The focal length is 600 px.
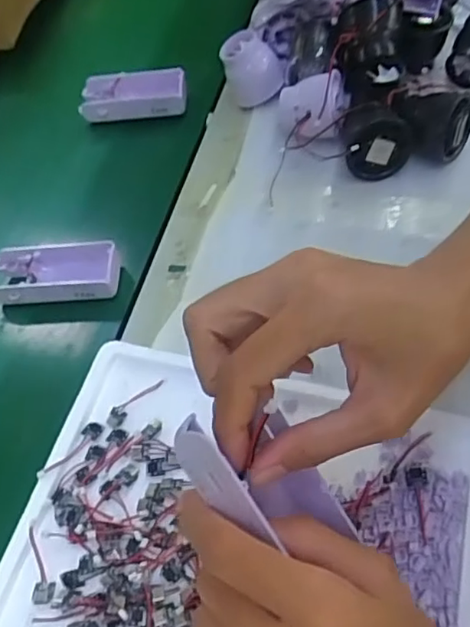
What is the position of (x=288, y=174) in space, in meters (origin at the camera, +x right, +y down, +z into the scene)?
(0.048, -0.123, 0.539)

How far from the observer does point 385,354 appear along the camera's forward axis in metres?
0.23

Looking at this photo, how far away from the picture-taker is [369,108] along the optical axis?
0.51 m

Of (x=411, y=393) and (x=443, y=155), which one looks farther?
(x=443, y=155)

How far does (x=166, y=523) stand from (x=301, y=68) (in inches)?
16.48

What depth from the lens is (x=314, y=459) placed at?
0.762 ft

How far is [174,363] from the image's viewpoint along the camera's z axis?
42.6 centimetres

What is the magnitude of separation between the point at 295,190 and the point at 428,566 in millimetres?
327

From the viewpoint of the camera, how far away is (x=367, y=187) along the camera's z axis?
1.715ft

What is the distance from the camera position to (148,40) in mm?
928

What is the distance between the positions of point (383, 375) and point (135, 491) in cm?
21.4

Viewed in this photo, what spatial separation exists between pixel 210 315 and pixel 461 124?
371mm

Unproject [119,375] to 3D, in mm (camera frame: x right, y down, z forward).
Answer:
(-83, 44, 426)

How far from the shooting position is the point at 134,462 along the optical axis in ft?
1.28

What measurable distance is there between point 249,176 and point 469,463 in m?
0.31

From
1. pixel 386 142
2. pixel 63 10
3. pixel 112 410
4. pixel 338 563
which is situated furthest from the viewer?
pixel 63 10

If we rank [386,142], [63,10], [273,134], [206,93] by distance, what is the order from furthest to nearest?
[63,10] → [206,93] → [273,134] → [386,142]

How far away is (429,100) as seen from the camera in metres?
0.51

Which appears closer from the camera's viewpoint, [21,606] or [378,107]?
[21,606]

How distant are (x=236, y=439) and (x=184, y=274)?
28.9 cm

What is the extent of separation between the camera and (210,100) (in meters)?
0.64

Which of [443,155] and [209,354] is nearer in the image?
[209,354]

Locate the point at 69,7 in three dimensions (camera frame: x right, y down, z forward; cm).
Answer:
(-22.1, -40.7, 82.4)
